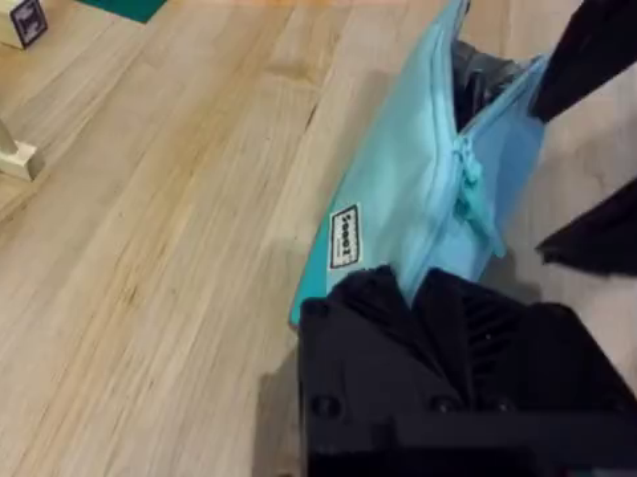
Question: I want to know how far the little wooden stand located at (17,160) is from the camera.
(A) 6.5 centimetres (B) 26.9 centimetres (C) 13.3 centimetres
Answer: (B) 26.9 centimetres

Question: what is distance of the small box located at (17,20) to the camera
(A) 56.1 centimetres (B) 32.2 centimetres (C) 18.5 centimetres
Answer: (B) 32.2 centimetres

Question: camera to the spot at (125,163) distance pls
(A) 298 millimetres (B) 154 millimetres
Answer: (A) 298 millimetres

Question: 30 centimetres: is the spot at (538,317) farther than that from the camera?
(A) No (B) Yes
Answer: (A) No

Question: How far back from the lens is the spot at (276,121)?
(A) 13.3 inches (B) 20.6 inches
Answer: (A) 13.3 inches

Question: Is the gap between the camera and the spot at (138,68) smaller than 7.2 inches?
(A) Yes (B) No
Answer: (B) No

